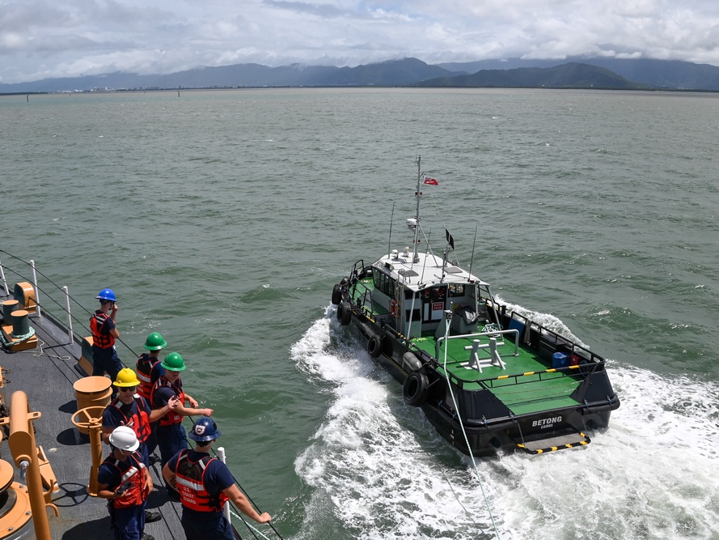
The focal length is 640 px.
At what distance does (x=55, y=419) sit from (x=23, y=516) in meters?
2.59

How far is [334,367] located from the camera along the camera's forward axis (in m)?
15.4

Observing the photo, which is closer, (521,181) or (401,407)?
(401,407)

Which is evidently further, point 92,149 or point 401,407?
point 92,149

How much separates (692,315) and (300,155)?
3872cm

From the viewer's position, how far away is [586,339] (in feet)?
57.8

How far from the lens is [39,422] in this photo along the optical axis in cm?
840

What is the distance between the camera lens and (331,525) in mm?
9923

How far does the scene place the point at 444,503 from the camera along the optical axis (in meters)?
10.4

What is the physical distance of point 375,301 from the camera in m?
16.1

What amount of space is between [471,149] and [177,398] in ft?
176

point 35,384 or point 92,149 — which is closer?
point 35,384

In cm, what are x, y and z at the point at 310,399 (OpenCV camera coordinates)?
(-108, 289, 1417)

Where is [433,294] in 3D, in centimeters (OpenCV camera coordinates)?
(164, 54, 1409)

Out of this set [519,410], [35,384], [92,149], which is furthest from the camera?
[92,149]

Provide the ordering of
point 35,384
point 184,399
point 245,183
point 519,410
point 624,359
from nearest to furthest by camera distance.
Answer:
point 184,399, point 35,384, point 519,410, point 624,359, point 245,183

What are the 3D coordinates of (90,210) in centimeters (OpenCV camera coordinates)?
(-1388, -309, 3259)

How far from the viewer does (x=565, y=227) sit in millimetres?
29635

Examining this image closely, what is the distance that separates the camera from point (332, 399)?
14022 millimetres

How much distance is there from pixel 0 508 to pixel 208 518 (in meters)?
2.25

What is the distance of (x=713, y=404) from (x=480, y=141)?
52.7 meters

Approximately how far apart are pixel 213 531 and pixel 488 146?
57.2m

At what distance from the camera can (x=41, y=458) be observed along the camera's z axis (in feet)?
22.3
